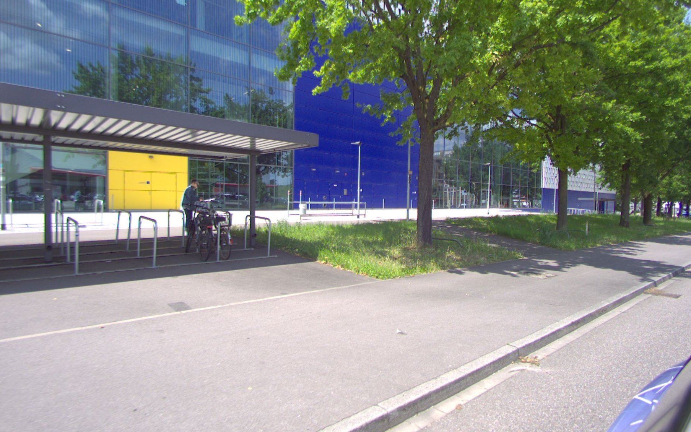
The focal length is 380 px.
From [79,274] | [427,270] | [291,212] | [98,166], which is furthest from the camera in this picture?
[291,212]

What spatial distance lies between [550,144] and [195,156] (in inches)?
635

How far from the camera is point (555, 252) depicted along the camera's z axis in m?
12.1

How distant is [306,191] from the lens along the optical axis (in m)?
27.8

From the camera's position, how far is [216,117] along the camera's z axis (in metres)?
6.71

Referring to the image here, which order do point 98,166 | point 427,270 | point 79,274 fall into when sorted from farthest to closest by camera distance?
point 98,166 → point 427,270 → point 79,274

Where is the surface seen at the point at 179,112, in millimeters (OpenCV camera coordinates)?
(-2763, -1667, 6283)

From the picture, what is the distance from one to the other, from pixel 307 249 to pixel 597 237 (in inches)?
598

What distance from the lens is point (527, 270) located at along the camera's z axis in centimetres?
856

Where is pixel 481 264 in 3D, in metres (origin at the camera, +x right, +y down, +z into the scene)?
(3.23, 1.11, 9.08)

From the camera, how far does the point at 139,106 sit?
5.87 m

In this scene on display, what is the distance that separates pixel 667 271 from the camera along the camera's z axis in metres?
9.27

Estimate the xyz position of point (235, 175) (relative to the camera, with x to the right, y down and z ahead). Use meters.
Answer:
(-11.68, -4.16, 40.12)

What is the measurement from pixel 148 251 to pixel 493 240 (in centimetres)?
1121

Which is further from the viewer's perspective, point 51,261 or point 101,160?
point 101,160

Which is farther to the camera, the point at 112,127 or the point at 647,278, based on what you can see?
the point at 647,278

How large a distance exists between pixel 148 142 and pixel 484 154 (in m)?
64.4

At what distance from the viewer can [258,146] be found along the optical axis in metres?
9.13

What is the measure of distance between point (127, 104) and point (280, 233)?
6614 millimetres

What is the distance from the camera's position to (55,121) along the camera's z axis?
21.5 feet

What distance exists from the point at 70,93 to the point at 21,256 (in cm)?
420

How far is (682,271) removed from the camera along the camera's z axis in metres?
9.84

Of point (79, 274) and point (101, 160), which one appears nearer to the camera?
point (79, 274)
